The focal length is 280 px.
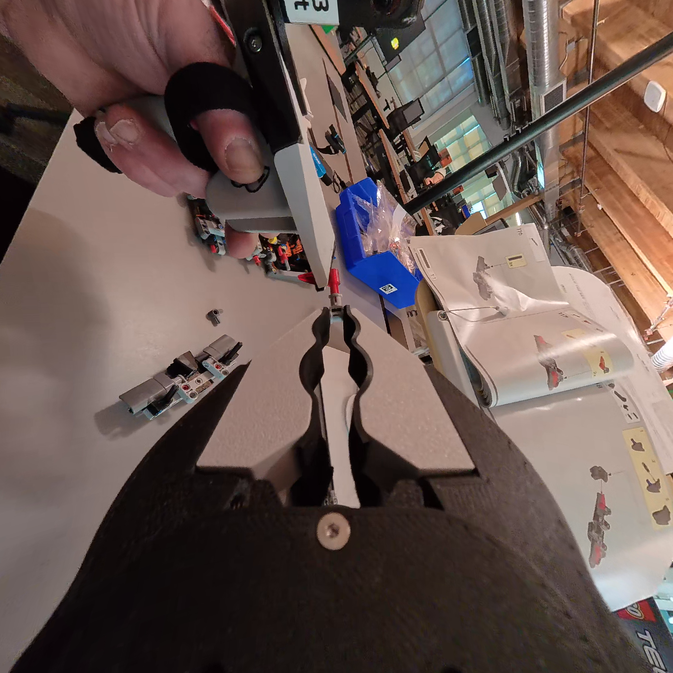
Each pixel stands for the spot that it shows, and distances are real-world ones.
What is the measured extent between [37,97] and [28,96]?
2.9cm

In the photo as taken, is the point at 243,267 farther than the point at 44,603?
Yes

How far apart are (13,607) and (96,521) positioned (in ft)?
0.132

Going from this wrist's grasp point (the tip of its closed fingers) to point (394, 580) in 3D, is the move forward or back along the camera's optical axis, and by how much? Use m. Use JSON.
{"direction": "back", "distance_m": 0.109}

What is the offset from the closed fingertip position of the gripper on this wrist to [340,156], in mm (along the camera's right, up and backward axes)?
(11, 565, -757)

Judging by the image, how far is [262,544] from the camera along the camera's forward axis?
4.8cm

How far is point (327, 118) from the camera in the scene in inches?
37.74

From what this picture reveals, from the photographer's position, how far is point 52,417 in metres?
0.170

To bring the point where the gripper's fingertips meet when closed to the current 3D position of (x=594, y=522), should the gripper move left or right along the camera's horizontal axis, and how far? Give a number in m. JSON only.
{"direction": "right", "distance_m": 0.254}

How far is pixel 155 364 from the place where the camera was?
0.228 metres

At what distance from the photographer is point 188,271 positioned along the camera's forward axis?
28.4cm

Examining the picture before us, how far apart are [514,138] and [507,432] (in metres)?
1.045

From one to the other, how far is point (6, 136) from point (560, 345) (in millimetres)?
1478

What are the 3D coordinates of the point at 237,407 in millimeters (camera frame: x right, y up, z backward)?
(-27, -20, -78)

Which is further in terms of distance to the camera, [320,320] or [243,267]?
[243,267]

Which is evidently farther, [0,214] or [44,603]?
[0,214]

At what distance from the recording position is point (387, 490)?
0.240ft

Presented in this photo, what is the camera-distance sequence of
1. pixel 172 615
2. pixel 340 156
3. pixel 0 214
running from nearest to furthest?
pixel 172 615 → pixel 0 214 → pixel 340 156

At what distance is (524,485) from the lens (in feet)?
0.198

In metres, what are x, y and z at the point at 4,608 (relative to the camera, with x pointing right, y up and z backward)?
(-0.158, -0.129, -0.134)

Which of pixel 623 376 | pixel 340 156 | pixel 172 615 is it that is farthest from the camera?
pixel 340 156

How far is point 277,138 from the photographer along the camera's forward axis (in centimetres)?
12.4

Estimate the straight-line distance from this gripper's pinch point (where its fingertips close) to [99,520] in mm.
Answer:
192

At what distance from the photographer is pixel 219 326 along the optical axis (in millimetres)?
291

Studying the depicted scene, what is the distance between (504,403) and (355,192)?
55.7 cm

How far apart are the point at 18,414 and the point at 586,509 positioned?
0.463m

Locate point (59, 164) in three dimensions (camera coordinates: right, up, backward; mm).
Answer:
(-219, 136, -224)
